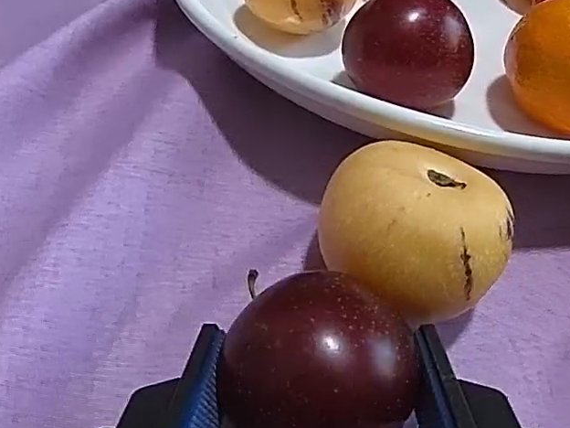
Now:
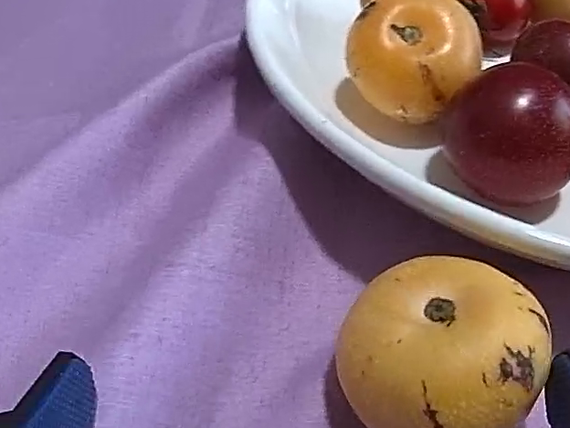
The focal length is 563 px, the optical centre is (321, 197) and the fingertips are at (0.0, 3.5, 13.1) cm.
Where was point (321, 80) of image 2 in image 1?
[228, 5]
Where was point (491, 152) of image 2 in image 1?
[384, 58]
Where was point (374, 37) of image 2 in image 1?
out of view
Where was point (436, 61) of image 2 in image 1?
out of view
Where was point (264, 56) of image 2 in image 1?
out of view
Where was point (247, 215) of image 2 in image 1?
[166, 124]
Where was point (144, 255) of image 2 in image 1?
[71, 170]
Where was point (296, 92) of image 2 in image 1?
[208, 15]
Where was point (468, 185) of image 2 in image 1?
[363, 89]
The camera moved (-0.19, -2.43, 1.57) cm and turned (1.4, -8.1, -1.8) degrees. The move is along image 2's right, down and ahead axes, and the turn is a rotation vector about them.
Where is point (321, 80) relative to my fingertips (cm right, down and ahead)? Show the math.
Same point in image 1: (228, 5)
Lens distortion: too large to triangulate
Estimated depth ~ 19.3 cm
Right of the camera = (x - centre x) * depth / focal length = (321 - 321) * 19.3 / 563 = 0.0 cm
Down from the camera = (y - centre y) * depth / focal length = (80 - 197) * 19.3 / 563 = -4.0 cm
From the fingertips = (right, down, depth) - fingertips = (0.0, -4.0, 19.3) - (0.0, 3.5, 13.1) = (0.0, -7.5, 6.2) cm
Between the fingers? no
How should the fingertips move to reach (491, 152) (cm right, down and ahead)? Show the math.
Same point in image 1: (384, 58)
Lens distortion: small
Without the rotation = (384, 58) rotated by (-1.4, 8.1, 1.8) degrees = (470, 72)
Parallax in y = 72 - 152 = -80 px
Pixels from centre = 72 - 197 = -125 px
Depth = (focal length * move down - pixels from centre * move ahead) / parallax = (563 * (-2.43) - (-125) * 1.57) / (-80) = (-1368.09 - (-196.25)) / (-80) = -1171.84 / (-80) = 14.6 cm
Right of the camera ~ 4.6 cm
Down from the camera ~ -1.2 cm
From the fingertips = (right, down, depth) - fingertips = (4.6, -1.2, 14.6) - (0.0, 3.5, 13.1) = (4.6, -4.7, 1.5) cm
Between the fingers? no
